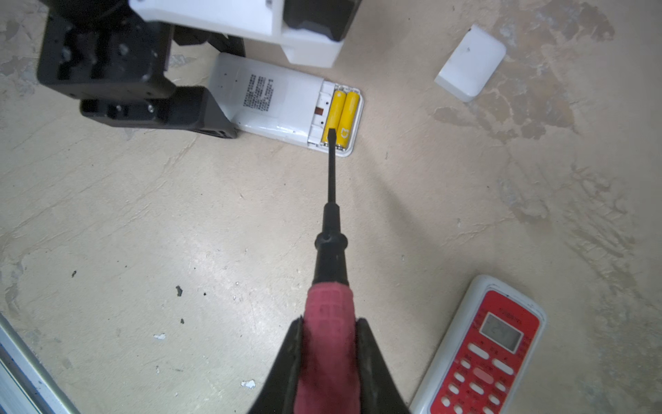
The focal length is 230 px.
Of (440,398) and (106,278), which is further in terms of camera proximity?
(106,278)

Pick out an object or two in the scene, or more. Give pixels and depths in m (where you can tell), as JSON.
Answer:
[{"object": "white remote", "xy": [279, 100], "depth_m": 0.188}, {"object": "worktop", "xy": [143, 215], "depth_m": 0.198}, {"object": "screwdriver", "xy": [331, 200]}]

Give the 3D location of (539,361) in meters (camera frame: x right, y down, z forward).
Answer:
(0.165, 0.114, 0.181)

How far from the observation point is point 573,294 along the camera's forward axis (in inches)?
7.24

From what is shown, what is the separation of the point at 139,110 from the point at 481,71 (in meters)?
0.243

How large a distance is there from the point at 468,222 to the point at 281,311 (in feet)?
0.545

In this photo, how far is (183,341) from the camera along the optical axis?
0.615 ft

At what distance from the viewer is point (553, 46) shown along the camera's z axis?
0.203 metres

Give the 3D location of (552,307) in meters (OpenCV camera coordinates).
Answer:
(0.178, 0.076, 0.184)

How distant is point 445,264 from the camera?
0.618ft

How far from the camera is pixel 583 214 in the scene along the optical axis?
0.189 metres

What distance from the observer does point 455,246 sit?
19.0 centimetres

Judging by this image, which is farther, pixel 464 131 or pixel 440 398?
pixel 464 131

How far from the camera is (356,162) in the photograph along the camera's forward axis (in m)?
0.198

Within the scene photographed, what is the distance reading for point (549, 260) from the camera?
0.613 feet

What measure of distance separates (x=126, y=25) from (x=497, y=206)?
0.257 meters

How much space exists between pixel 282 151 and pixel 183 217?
0.324 feet
